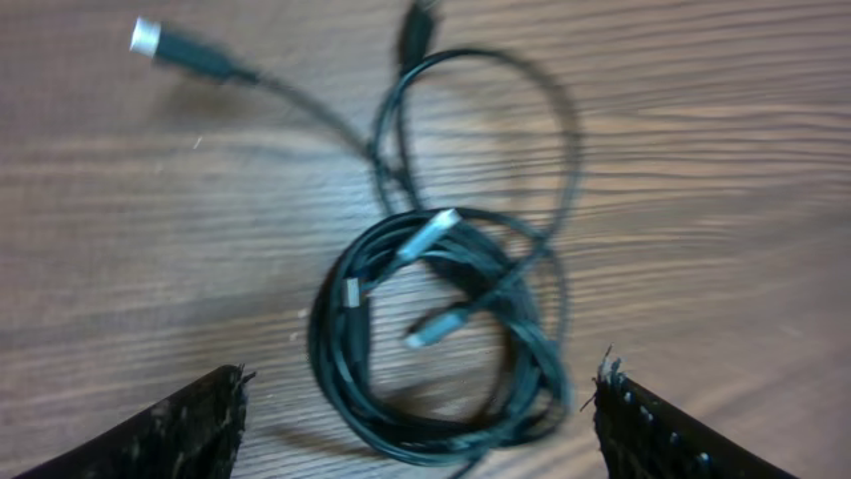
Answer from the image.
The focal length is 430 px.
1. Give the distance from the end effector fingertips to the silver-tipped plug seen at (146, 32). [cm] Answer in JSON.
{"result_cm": 14.6}
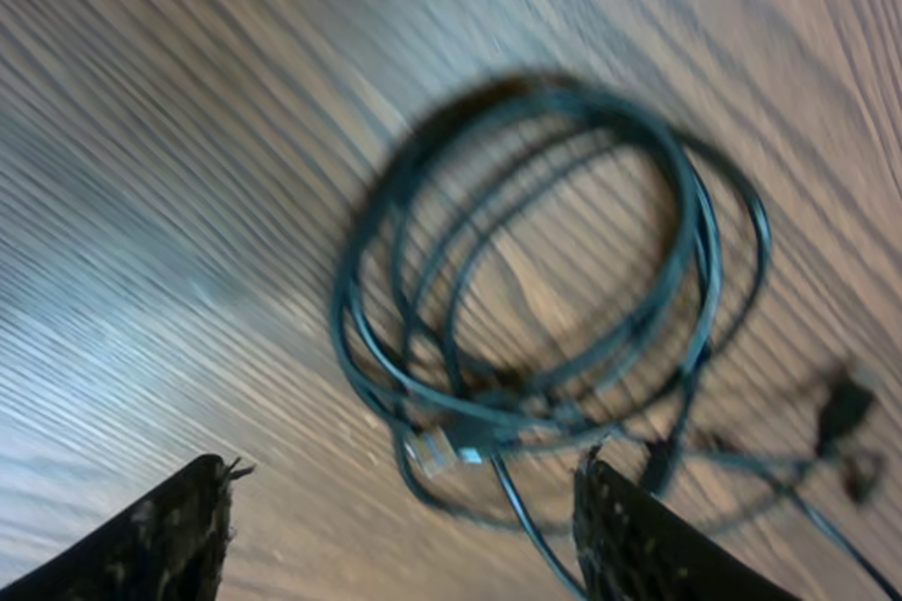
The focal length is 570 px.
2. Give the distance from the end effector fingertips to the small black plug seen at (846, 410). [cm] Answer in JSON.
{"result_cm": 27.6}
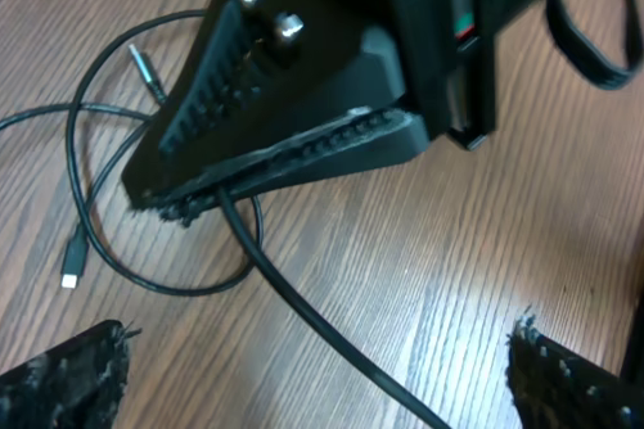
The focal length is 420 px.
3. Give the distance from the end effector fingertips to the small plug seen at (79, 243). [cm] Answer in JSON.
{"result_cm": 23.8}
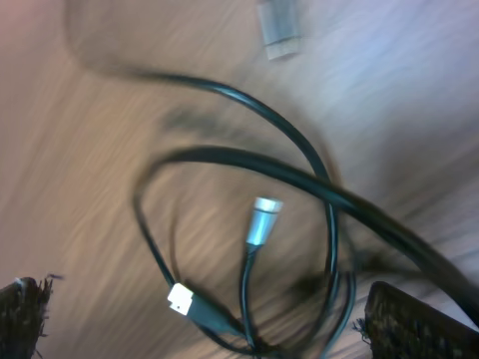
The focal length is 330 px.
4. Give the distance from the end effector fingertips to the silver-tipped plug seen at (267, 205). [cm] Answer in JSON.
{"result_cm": 10.2}
